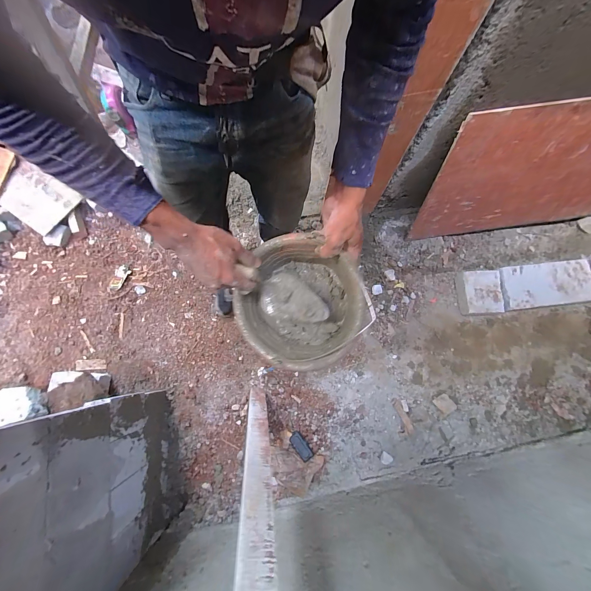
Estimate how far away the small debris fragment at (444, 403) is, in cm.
109.5
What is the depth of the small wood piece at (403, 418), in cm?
108.2
